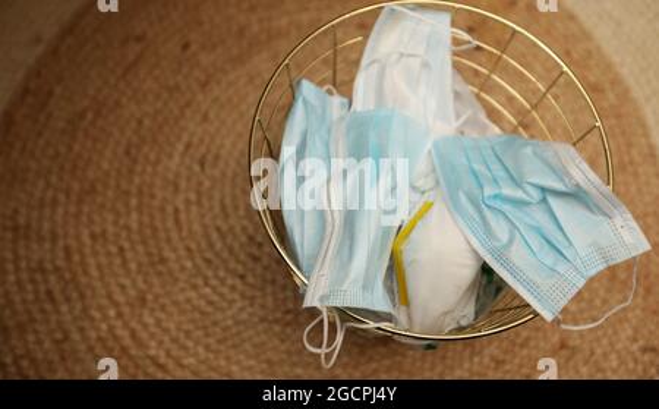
1. How wide should I open the fingers to get around the yellow elastic strap (mm)? Format: JSON
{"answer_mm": 7}
2. Longest visible extent of the blue surgical face mask near 535,214 (mm)? Format: JSON
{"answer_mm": 202}
3. The blue surgical face mask near 535,214 from the discarded face mask near 362,222, distance (mm)? Format: JSON
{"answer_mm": 144}
4. From the camera, how far is the blue surgical face mask near 535,214 (mm)? Format: JSON
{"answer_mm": 784}
